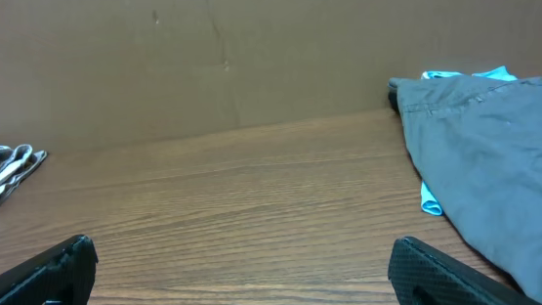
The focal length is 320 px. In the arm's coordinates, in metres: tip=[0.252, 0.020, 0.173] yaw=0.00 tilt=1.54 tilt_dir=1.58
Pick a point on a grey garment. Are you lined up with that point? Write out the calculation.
Grey garment: pixel (480, 121)
Spot straight below the gripper: below the image
Offset right in the image ≈ 0.278 m
Offset up in the image ≈ 0.301 m
Image right, in the arm's axes = (cos(yaw), sin(yaw)) = (cos(0.00), sin(0.00)) = (1.000, 0.000)
Image up, in the arm's axes = (-sin(yaw), cos(yaw)) = (0.000, 1.000)
Move = offset right × image right + offset up × image up = 0.278 × (1.000, 0.000) + 0.301 × (0.000, 1.000) = (0.278, 0.301) m
Goal = tip + move = (0.252, 0.020) + (0.278, 0.301) = (0.530, 0.321) m
Length of the move = √(0.278² + 0.301²) = 0.410 m
Lined up (within 0.02 m)? 0.410 ≥ 0.02, so no
